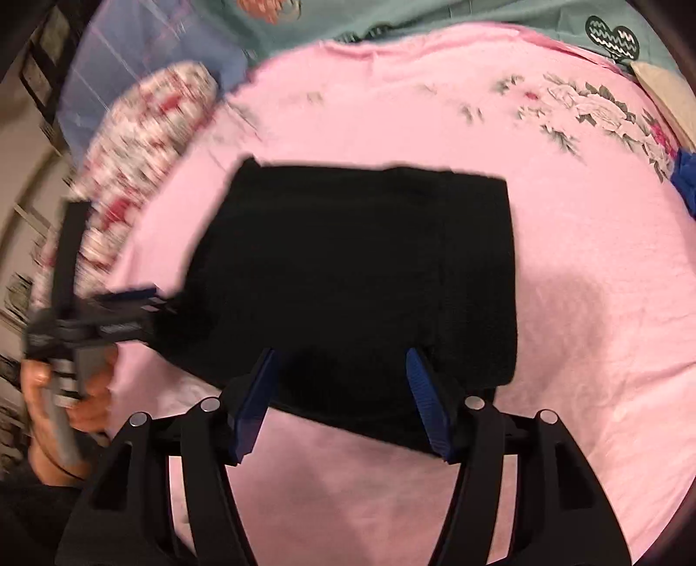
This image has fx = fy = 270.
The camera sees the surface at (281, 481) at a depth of 137mm.
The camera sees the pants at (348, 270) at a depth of 172mm.
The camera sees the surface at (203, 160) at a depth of 420mm.
